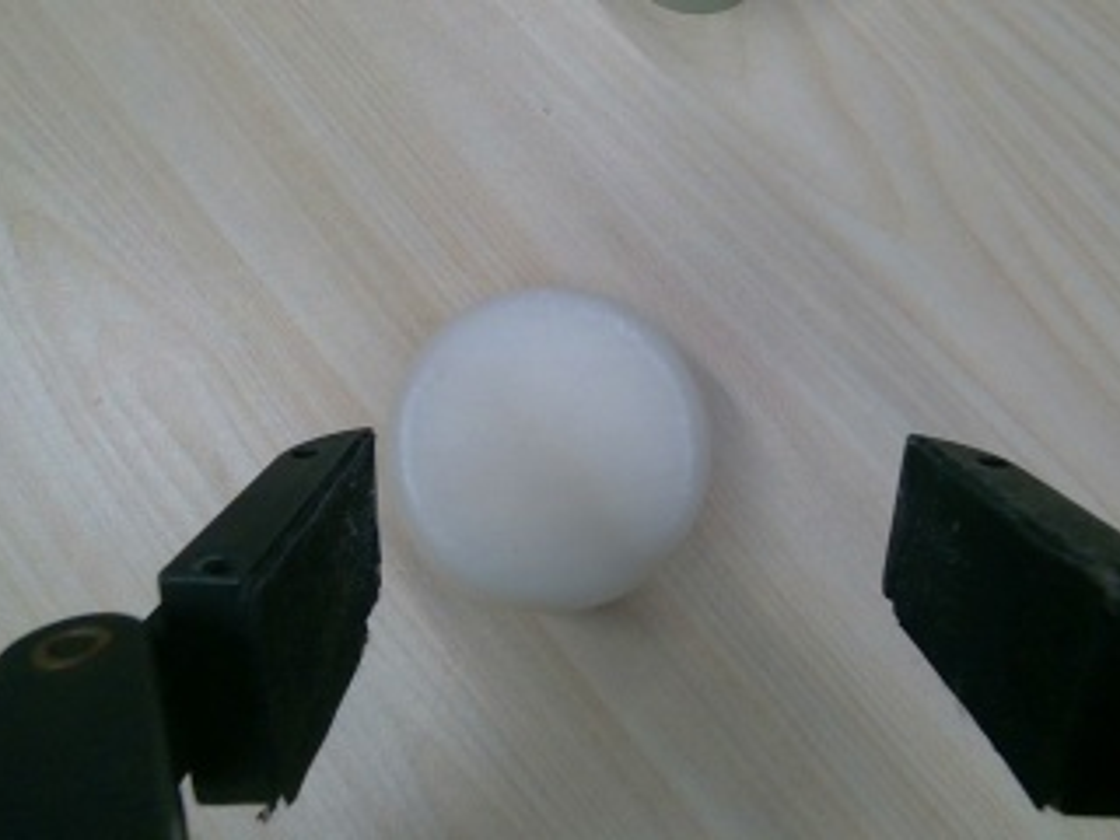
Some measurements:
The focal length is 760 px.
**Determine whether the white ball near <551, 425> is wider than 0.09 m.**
No

